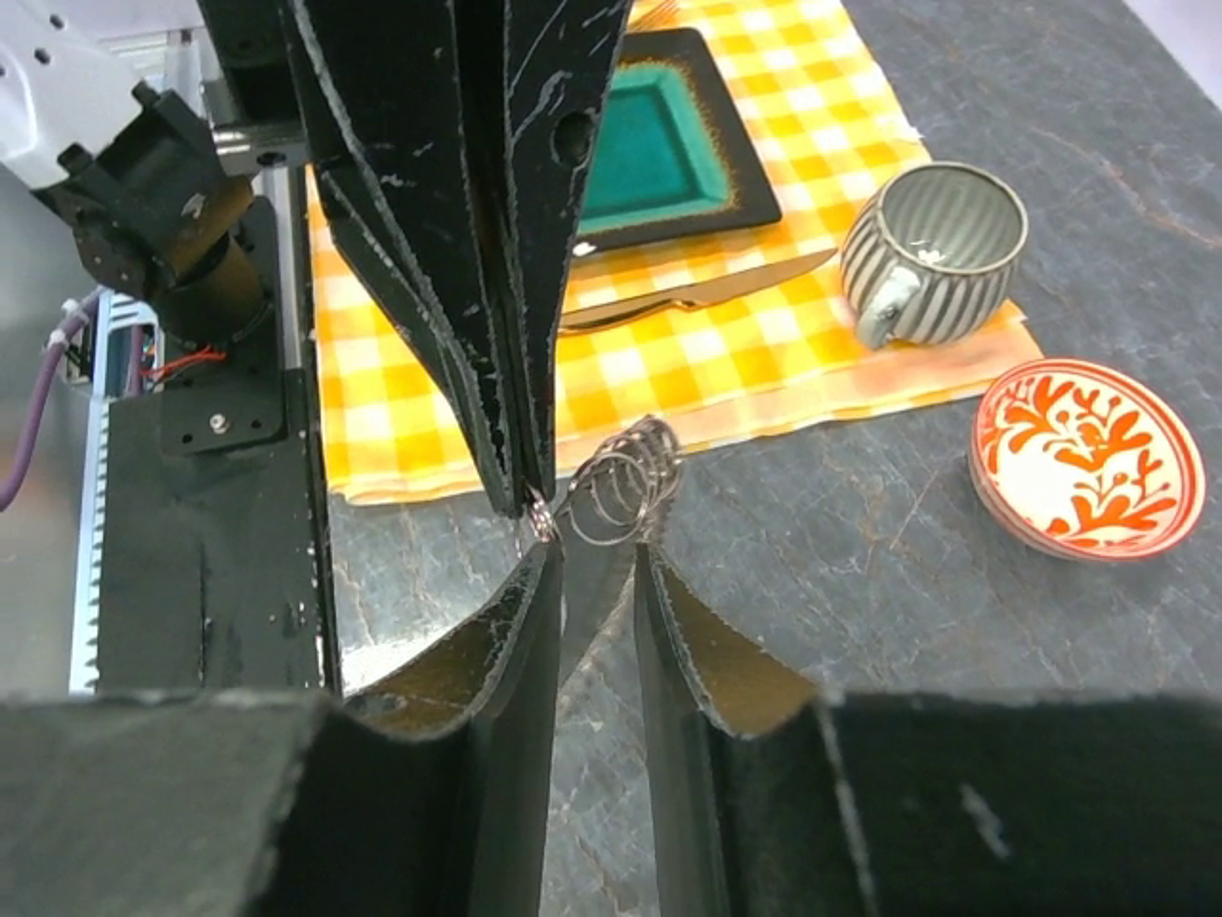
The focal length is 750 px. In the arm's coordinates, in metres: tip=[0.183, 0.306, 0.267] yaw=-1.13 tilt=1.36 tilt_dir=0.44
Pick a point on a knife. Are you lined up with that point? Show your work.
Knife: pixel (690, 297)
Going straight down, the gripper lands at: (592, 745)
Offset right in the image ≈ 0.061 m
Offset up in the image ≈ 0.273 m
Image right, in the arm's axes = (cos(yaw), sin(yaw)) = (cos(-1.13), sin(-1.13)) = (0.427, -0.904)
Image up, in the arm's axes = (-sin(yaw), cos(yaw)) = (0.904, 0.427)
Move = offset right × image right + offset up × image up = 0.061 × (0.427, -0.904) + 0.273 × (0.904, 0.427) = (0.273, 0.061) m
Goal = tip + move = (0.183, 0.306) + (0.273, 0.061) = (0.456, 0.367) m
Length of the move = √(0.273² + 0.061²) = 0.280 m
Lined up (within 0.02 m)? 0.280 ≥ 0.02, so no
